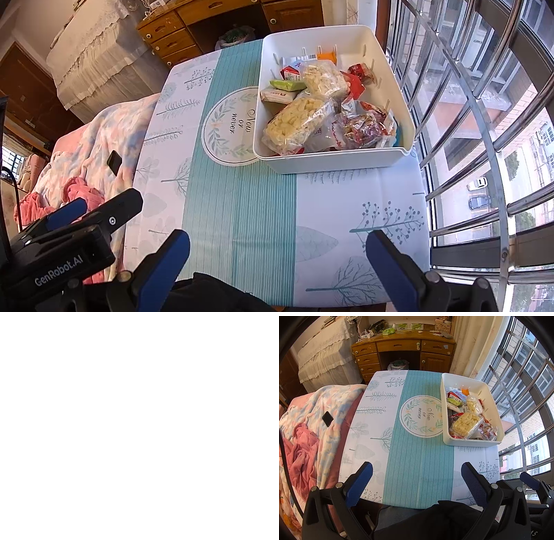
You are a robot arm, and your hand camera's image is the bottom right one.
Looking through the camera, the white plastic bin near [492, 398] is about 36.9 cm away.
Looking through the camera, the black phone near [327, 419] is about 57.0 cm away.
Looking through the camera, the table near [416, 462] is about 34.9 cm away.
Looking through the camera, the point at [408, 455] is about 35.9 cm away.
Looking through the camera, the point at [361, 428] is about 39.8 cm away.
